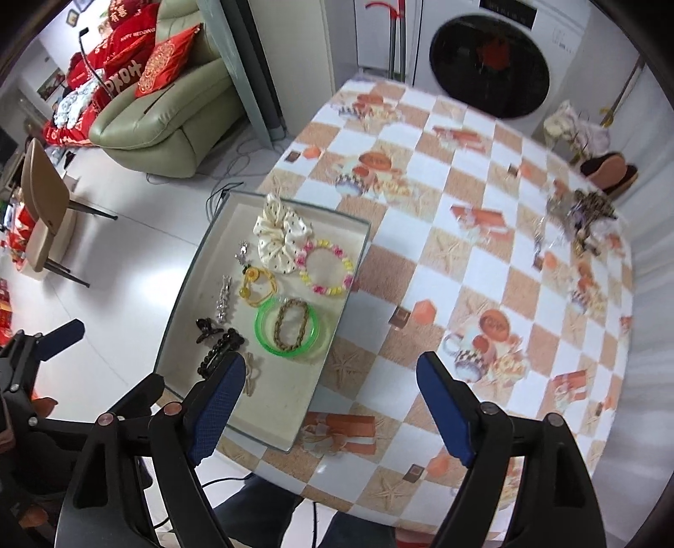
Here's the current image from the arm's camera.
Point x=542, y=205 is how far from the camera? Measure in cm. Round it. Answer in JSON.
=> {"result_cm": 33}
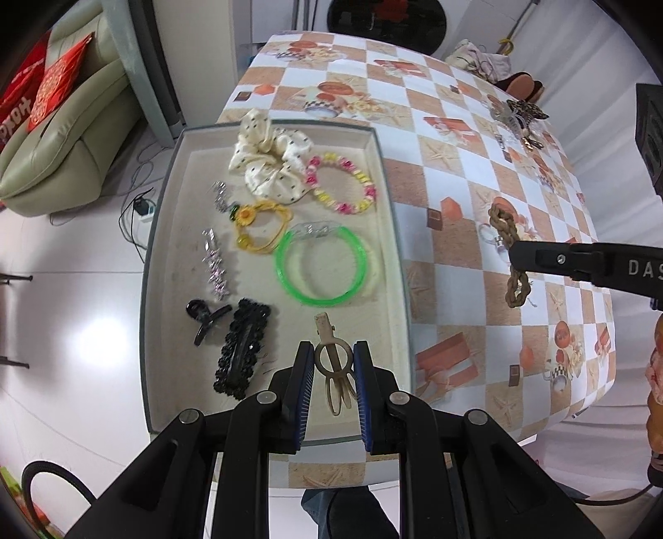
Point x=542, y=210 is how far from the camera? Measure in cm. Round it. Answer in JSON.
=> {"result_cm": 31}
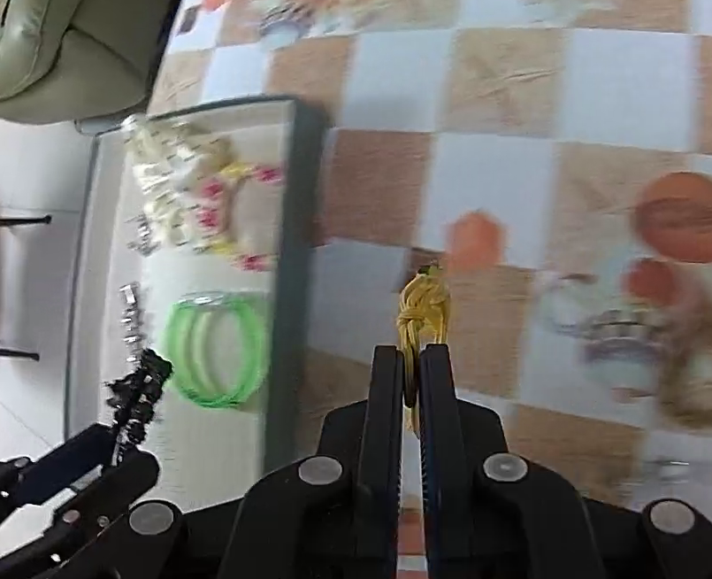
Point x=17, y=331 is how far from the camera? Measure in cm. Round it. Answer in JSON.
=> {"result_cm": 166}
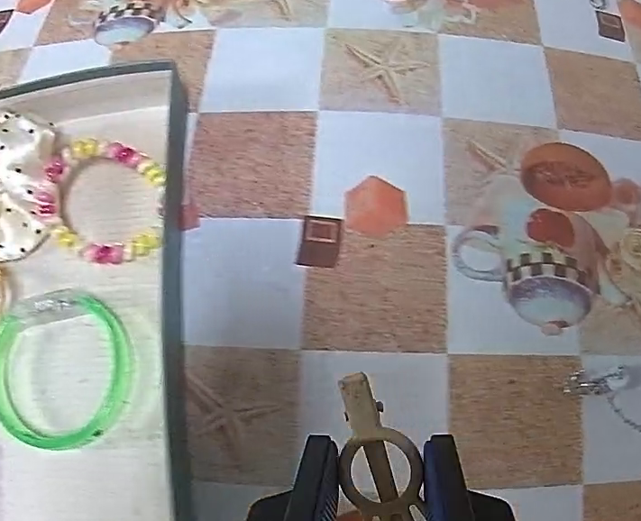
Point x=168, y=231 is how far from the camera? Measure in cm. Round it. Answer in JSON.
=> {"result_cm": 24}
